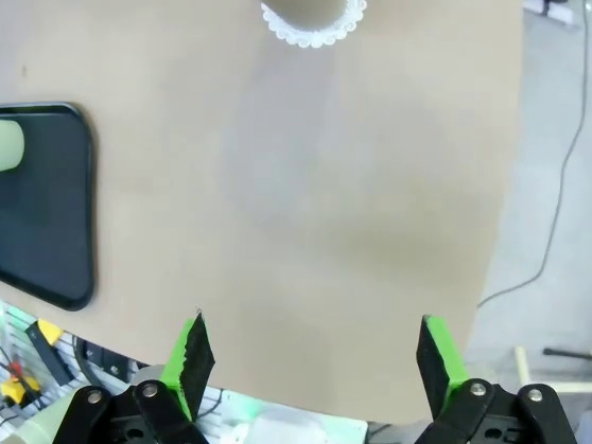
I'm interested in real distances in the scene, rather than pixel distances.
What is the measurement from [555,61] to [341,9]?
44.16 inches

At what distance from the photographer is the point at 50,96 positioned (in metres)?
0.398

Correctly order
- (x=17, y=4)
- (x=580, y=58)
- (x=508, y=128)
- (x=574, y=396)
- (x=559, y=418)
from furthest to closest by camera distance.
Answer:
(x=574, y=396) > (x=580, y=58) > (x=17, y=4) > (x=508, y=128) > (x=559, y=418)

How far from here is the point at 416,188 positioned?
0.331 meters

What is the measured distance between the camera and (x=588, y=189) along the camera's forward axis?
1.046m

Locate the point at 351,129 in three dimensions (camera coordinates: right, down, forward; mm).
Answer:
(49, -82, 333)

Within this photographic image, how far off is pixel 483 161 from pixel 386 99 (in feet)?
0.338

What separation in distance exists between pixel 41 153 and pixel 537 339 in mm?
1539

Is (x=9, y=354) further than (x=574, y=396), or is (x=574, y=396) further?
(x=574, y=396)

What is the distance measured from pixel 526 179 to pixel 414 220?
3.302ft

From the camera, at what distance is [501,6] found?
277 millimetres

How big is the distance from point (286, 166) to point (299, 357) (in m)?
0.199

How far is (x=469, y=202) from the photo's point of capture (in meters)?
0.323

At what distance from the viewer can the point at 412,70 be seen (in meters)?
0.311

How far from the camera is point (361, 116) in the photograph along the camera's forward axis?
329mm

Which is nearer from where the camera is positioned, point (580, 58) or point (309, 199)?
point (309, 199)

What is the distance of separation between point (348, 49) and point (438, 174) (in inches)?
5.43

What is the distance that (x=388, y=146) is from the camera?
12.97 inches

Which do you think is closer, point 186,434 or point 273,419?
point 186,434

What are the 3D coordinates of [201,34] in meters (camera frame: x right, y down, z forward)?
(-0.096, -0.186, 0.344)

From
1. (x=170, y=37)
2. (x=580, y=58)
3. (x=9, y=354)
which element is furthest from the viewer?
(x=580, y=58)

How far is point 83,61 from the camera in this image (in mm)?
379

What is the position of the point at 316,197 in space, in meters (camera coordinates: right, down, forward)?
(0.019, -0.022, 0.352)
